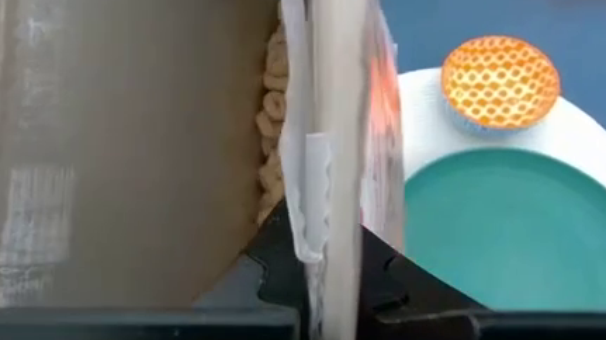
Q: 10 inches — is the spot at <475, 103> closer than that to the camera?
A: no
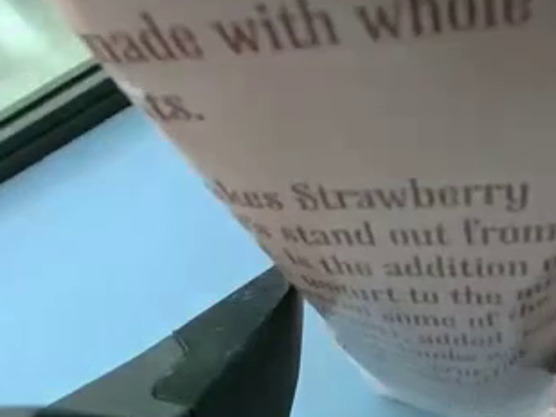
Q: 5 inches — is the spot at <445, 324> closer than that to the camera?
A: yes
